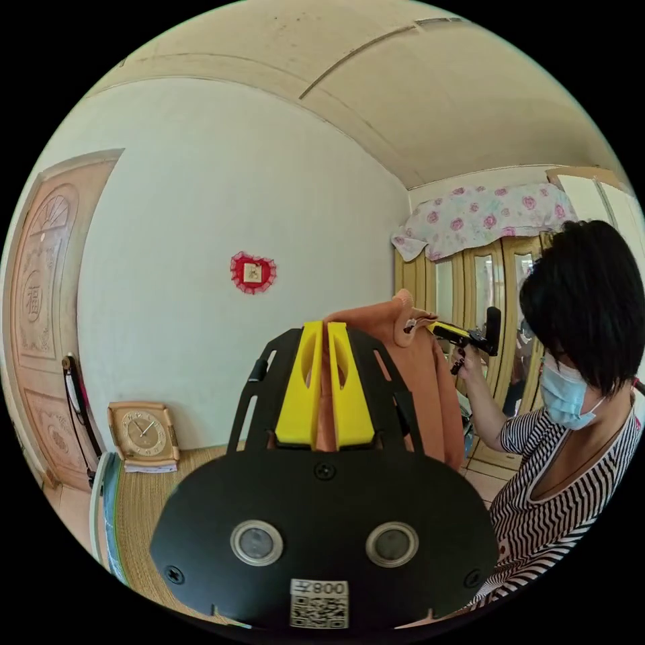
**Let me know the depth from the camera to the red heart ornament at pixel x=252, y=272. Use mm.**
About 1216 mm from the camera.

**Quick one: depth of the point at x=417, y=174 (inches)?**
Approximately 84.3 in.

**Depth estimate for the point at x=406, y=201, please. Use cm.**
Somewhere near 246.2 cm.

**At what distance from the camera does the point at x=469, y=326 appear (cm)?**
Approximately 153.3 cm.

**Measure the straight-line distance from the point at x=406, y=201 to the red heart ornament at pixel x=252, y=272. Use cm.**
It's about 274.2 cm.

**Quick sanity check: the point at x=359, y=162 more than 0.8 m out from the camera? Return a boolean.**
true

